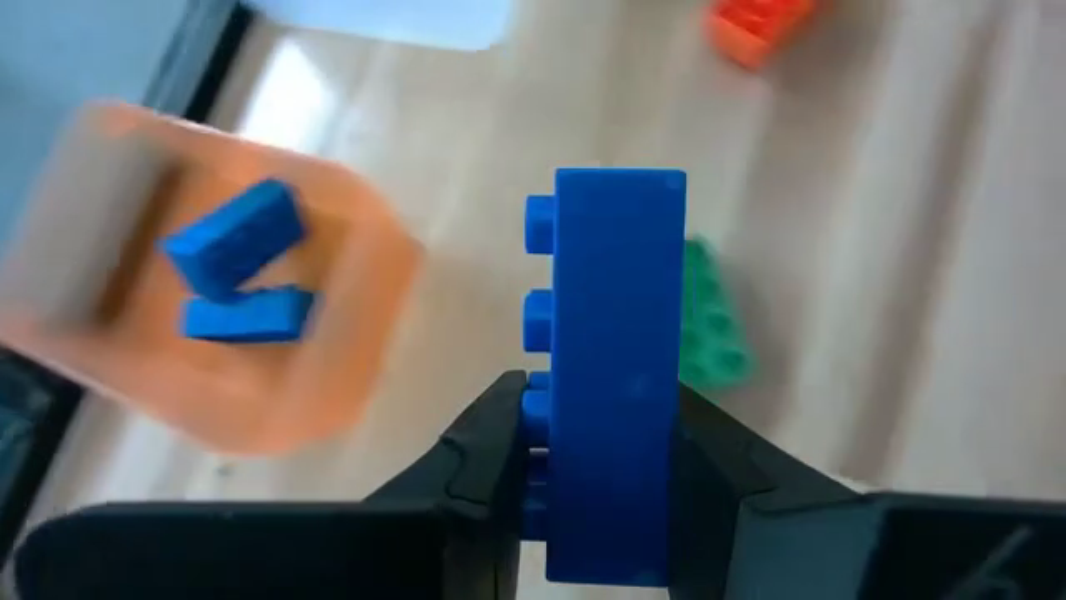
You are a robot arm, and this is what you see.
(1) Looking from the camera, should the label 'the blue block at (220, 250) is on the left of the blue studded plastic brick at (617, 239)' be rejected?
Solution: no
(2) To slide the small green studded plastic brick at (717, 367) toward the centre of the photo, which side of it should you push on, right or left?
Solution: right
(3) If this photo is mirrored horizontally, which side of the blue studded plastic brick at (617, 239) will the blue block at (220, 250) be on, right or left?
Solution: right
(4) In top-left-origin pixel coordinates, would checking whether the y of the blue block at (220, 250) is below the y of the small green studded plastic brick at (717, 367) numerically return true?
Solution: yes
